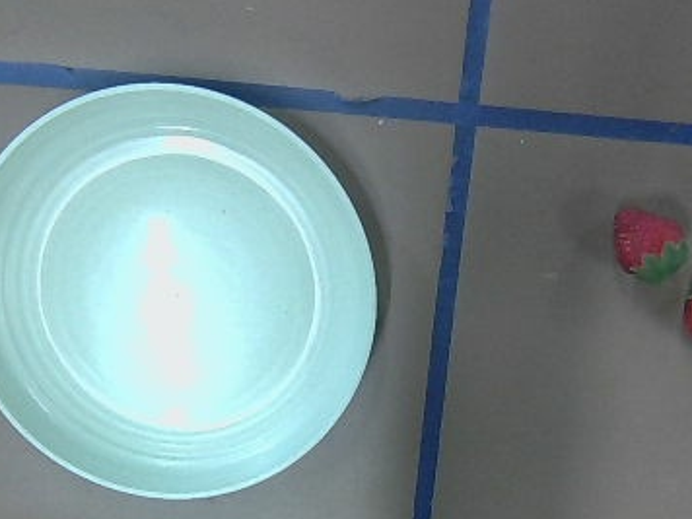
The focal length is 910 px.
Measured point to point, the small red strawberry at (652,249) and the plate at (164,269) are 23.5 cm apart.
The estimated width of the small red strawberry at (652,249) is 3.3 cm.
